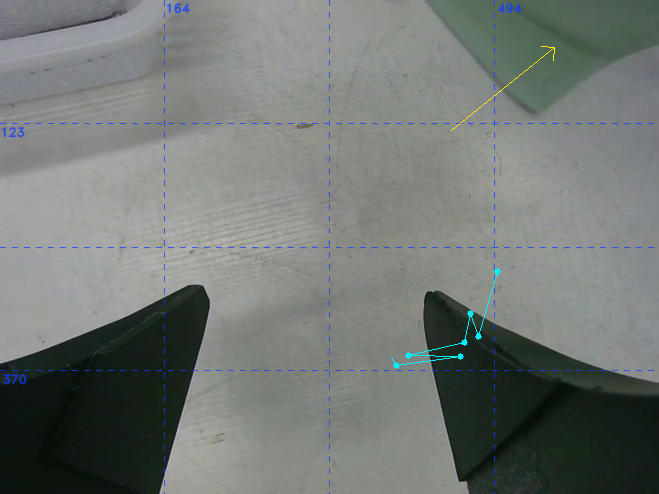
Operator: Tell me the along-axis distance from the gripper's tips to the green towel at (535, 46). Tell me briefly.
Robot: Something like 26.5 centimetres.
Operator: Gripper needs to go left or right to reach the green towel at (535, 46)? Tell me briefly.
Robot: Right for the green towel at (535, 46).
